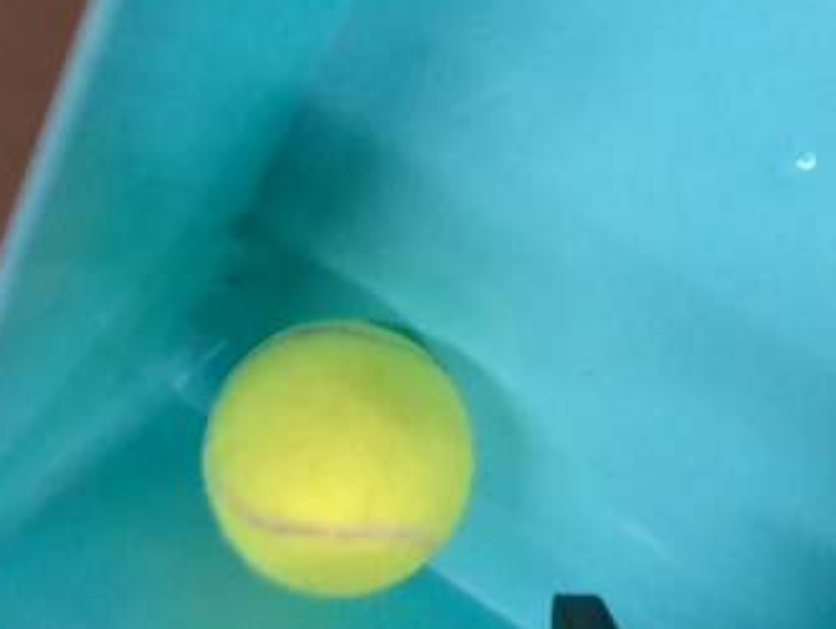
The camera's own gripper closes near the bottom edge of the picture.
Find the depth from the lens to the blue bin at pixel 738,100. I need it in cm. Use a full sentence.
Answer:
The estimated depth of the blue bin at pixel 738,100 from the camera is 25.9 centimetres.
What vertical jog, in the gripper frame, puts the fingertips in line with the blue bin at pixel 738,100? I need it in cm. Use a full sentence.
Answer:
To bring the jaws onto the blue bin at pixel 738,100 vertically in the wrist view, the gripper should travel 9.0 centimetres up.
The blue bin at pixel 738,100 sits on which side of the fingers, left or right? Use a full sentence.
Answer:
To line up with the blue bin at pixel 738,100, the gripper must shift right.
